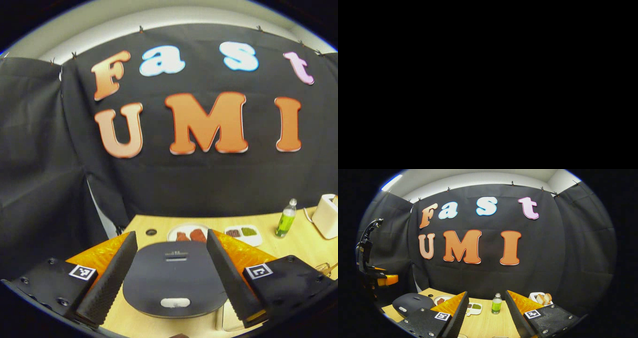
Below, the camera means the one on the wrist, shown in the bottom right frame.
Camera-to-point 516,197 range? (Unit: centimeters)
approximately 62.2 centimetres
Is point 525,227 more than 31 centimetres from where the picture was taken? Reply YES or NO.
YES
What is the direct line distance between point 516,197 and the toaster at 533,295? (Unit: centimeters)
approximately 90.4 centimetres
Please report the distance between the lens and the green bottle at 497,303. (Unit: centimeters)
approximately 44.5 centimetres
